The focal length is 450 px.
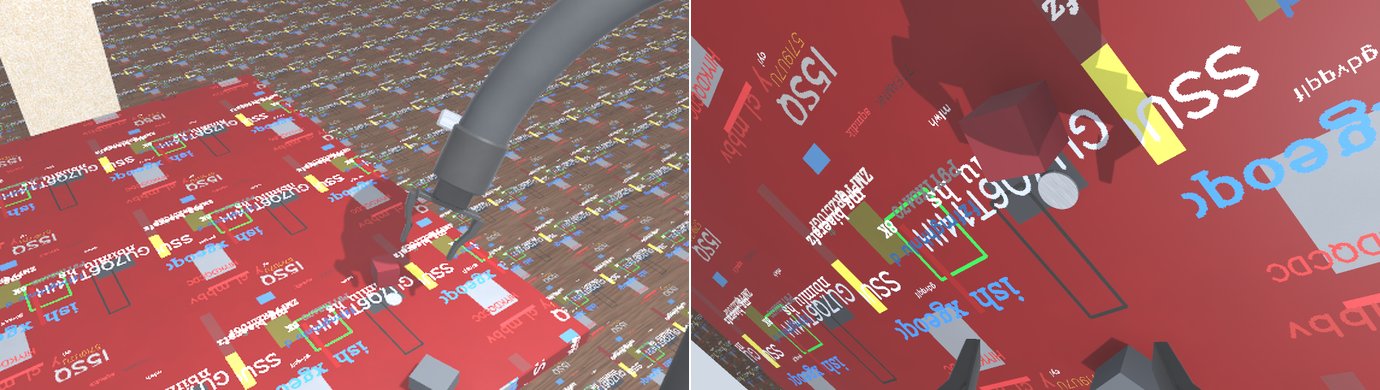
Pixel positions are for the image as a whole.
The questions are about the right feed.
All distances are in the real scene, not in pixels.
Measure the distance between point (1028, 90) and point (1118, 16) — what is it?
51 mm

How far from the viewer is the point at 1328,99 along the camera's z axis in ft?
0.580

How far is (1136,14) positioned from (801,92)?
22.0 cm

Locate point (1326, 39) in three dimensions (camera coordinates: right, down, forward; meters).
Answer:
(0.107, -0.057, 0.167)

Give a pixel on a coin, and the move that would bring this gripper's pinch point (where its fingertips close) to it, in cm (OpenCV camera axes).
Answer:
(1058, 190), offset (0.2, -6.0, 8.6)

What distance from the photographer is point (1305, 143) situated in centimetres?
18.9

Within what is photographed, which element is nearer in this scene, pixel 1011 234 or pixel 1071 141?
pixel 1071 141

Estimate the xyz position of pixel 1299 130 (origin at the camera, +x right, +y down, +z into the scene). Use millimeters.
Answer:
(109, -27, 187)

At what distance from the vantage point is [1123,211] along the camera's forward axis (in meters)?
0.243

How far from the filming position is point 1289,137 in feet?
0.622

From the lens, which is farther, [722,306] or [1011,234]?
[722,306]

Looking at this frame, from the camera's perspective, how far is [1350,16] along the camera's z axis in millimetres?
160

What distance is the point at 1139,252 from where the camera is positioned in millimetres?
254

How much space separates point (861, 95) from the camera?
27.4 cm

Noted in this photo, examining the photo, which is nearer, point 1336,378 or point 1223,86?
point 1223,86

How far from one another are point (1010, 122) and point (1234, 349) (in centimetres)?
18.7

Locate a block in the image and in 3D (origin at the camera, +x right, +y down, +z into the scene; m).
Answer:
(1016, 132), at (-0.009, -0.028, 0.202)

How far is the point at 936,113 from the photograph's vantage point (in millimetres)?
259

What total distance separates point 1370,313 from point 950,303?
10.55 inches
